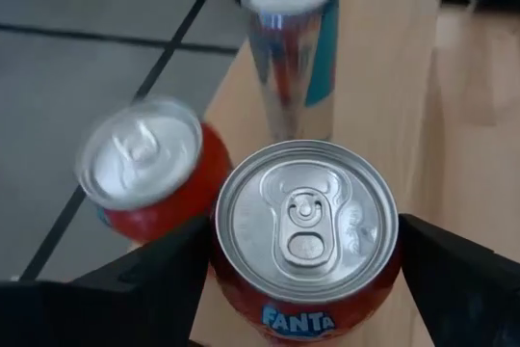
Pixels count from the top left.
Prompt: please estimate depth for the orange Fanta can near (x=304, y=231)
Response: Roughly 8.9 cm

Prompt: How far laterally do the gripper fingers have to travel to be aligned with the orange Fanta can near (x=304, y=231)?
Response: Left 0.4 cm

